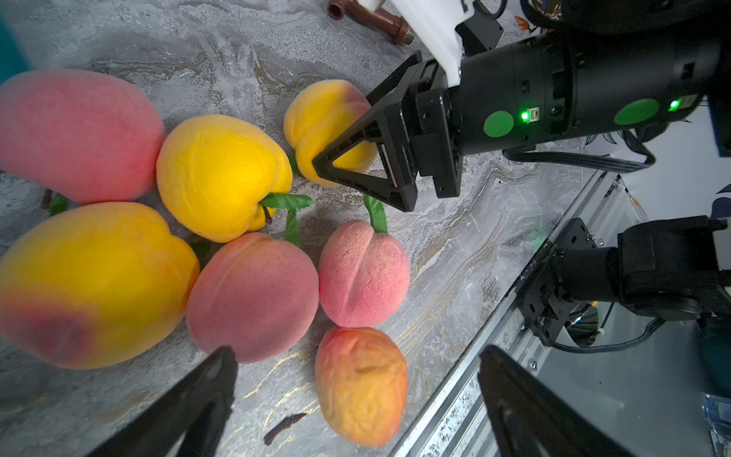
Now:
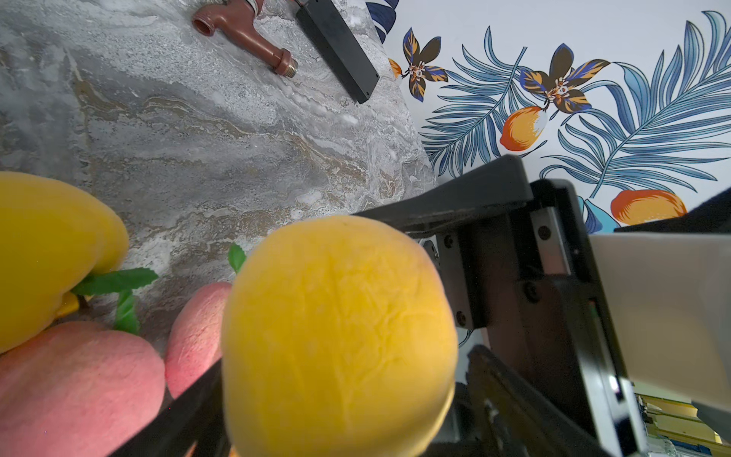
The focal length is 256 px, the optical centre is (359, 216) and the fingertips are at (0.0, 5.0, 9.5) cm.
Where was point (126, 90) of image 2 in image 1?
[285, 71]
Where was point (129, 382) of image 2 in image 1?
[299, 275]
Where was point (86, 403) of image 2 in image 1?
[274, 279]
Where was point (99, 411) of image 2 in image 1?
[282, 288]
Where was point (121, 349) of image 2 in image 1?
[291, 250]
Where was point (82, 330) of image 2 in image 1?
[267, 237]
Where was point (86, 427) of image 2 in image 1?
[275, 296]
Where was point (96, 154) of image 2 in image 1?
[268, 119]
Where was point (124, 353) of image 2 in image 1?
[294, 254]
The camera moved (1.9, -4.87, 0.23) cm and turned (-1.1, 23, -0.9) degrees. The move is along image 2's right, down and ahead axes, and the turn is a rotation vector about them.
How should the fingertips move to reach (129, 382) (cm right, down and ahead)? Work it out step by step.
Same point in image 1: (299, 275)
Lens distortion: small
Corrected for the turn = (299, 275) rotated by (1.1, -23, 0.9) degrees = (171, 279)
Parallax in y = 279 - 382 = -103 px
Pixels from centre = 279 - 216 = 63 px
Depth = (focal length * move down - pixels from centre * move ahead) / parallax = (256 * (-4.87) - 63 * 0.23) / (-103) = (-1246.72 - 14.49) / (-103) = -1261.21 / (-103) = 12.2 cm
Right of the camera ≈ -11.0 cm
Down from the camera ≈ 7.4 cm
From the fingertips = (right, down, depth) - fingertips = (-11.0, 7.4, 12.2) - (0.0, 5.0, 9.5) = (-11.0, 2.4, 2.7) cm
Would the fingertips close on that exact spot? no
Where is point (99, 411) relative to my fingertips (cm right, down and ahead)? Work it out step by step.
Same point in image 1: (282, 288)
Lens distortion: small
Corrected for the turn = (282, 288) rotated by (1.1, -23, 0.9) degrees = (146, 297)
Parallax in y = 297 - 411 = -114 px
Pixels from centre = 297 - 216 = 81 px
Depth = (focal length * move down - pixels from centre * move ahead) / parallax = (256 * (-4.87) - 81 * 0.23) / (-114) = (-1246.72 - 18.63) / (-114) = -1265.35 / (-114) = 11.1 cm
Right of the camera ≈ -11.3 cm
Down from the camera ≈ 8.0 cm
From the fingertips = (right, down, depth) - fingertips = (-11.3, 8.0, 11.1) - (0.0, 5.0, 9.5) = (-11.3, 3.0, 1.6) cm
Would the fingertips close on that exact spot? no
